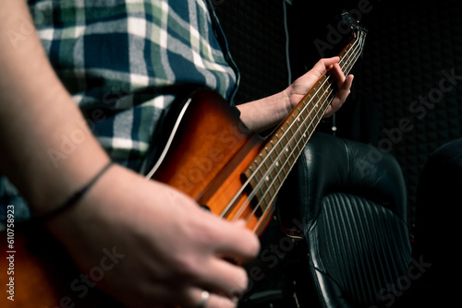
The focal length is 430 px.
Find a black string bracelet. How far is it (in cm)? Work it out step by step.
Position in the image: (73, 197)
Edge pixels: (42, 221), (112, 164)
Span in the image = sqrt((112 - 42)**2 + (221 - 164)**2) = 90 px
Physical span ~ 6.3 cm
Depth = focal length * physical span / span in the image = 430 * 6.3 / 90 = 30.1 cm
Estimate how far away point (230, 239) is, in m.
0.309
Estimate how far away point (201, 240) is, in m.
0.302
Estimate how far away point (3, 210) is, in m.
0.375
